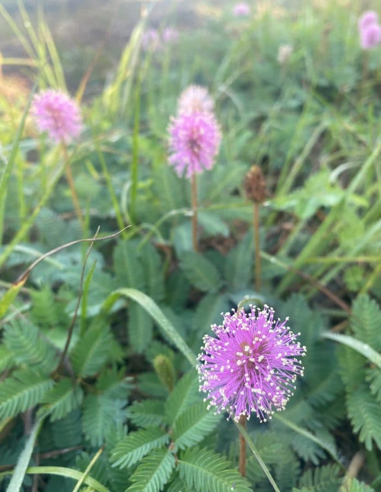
**Question:** From this vantage point, how far off is the flower stalk @ <194, 213>, in metres? Number only.
**Answer:** 0.186

**Question:** How far from the camera would you say the spherical flower head @ <249, 364> is, in metres? Number only.
**Answer:** 0.129

**Question:** From the brown stick @ <76, 308>, how far is the flower stalk @ <194, 213>, in metres? Number only.
**Answer:** 0.054

**Question:** What's the spatial distance between the spherical flower head @ <249, 364> and the green leaflet @ <92, 348>, in metres? Number only.
**Answer:** 0.054

**Question:** what's the real distance the point at <79, 404> to the point at <149, 285>
Measure in metres. Number only.
**Answer:** 0.043

